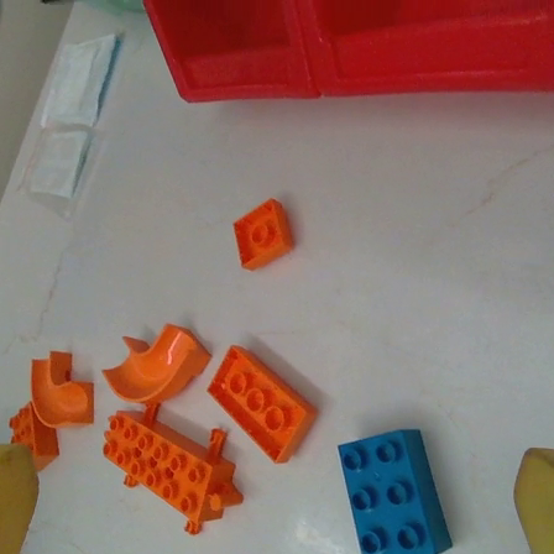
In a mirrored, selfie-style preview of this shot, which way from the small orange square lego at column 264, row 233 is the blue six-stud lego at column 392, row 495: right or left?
left
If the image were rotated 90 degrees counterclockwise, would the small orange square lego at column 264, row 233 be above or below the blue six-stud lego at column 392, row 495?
below
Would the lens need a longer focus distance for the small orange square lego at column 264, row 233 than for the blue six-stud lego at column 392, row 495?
yes
